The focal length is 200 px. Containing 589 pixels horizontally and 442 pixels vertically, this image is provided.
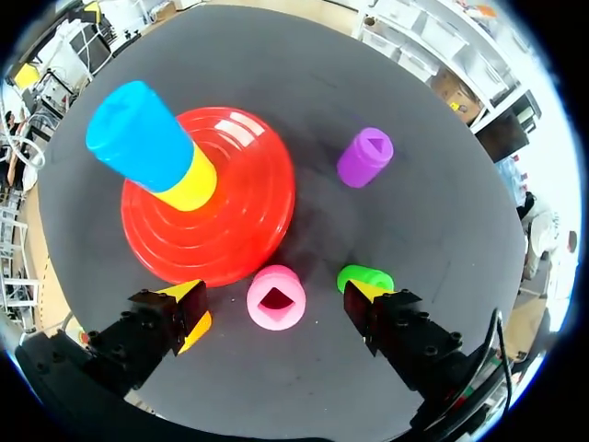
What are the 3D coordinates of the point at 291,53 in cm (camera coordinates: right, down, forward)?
(1.2, -23.2, 20.9)

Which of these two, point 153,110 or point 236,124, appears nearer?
point 153,110

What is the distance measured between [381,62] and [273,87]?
20.8 cm

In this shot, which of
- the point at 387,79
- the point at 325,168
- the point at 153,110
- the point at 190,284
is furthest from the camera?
the point at 387,79

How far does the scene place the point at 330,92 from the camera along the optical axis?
19.6 centimetres

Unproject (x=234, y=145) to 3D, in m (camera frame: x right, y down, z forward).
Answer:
(-0.040, -0.058, 0.152)

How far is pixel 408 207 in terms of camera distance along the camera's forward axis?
0.570 feet

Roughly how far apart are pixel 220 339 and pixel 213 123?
19.7 centimetres

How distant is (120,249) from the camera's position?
154 mm

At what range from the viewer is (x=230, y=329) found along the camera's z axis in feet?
0.483

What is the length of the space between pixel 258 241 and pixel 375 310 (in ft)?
0.308

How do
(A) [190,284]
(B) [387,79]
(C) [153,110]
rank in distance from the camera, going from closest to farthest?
(C) [153,110] < (A) [190,284] < (B) [387,79]

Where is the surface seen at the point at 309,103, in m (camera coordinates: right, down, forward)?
(0.030, -0.124, 0.191)

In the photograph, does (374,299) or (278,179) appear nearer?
(374,299)

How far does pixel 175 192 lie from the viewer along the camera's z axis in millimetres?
112

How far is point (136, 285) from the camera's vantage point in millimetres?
149

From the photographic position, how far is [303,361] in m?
0.144

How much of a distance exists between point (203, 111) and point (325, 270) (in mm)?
186

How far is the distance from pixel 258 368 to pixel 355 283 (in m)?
0.133

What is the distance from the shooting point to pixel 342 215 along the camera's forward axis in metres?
0.169

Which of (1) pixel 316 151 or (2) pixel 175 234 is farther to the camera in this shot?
(1) pixel 316 151

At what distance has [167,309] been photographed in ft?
0.196

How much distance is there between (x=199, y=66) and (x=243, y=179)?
0.703ft
